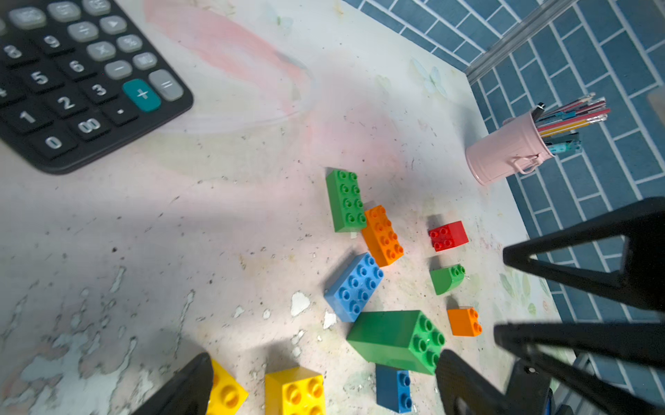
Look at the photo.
Suppose a haze effect is added that grows stronger toward the bottom of the picture; which of the black calculator or the long blue brick seen at (347, 296) looks hazier? the long blue brick
Turn the image a quarter turn anticlockwise: which of the black calculator or the long blue brick seen at (347, 296) is then nearer the left-hand edge? the black calculator
Is the black calculator closer to the left or right edge of the photo? left
The black calculator would fall on which page of a book spread, right or left, if the image is printed mirrored? right
The tall dark green lego brick seen at (398, 339) is not as close as the yellow brick seen at (294, 386) to which side edge of the photo, left or right? left
